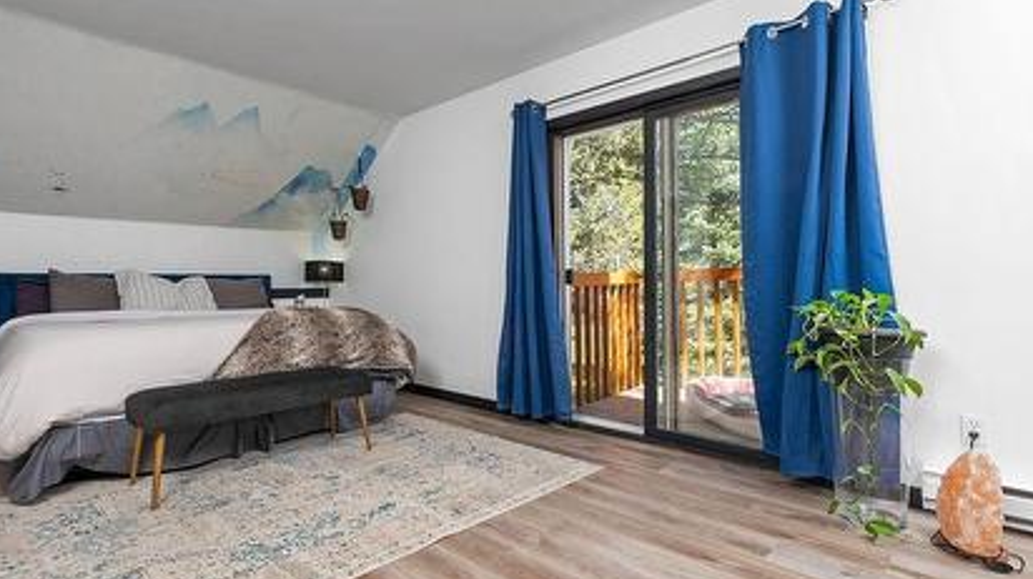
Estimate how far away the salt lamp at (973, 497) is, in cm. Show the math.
Edge pixels: (971, 450), (971, 556)
Actual span ~ 35.0 cm
Span in the image = 556 - 450 = 106 px
Focal length ~ 520 px
Distance from the camera = focal length * actual span / span in the image = 520 * 35.0 / 106 = 171.7 cm
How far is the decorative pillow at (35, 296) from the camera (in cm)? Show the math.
Edge pixels: (15, 298), (50, 298)
Actual span ~ 24.1 cm
Span in the image = 50 - 15 = 35 px
Distance from the camera = focal length * actual span / span in the image = 520 * 24.1 / 35 = 358.1 cm
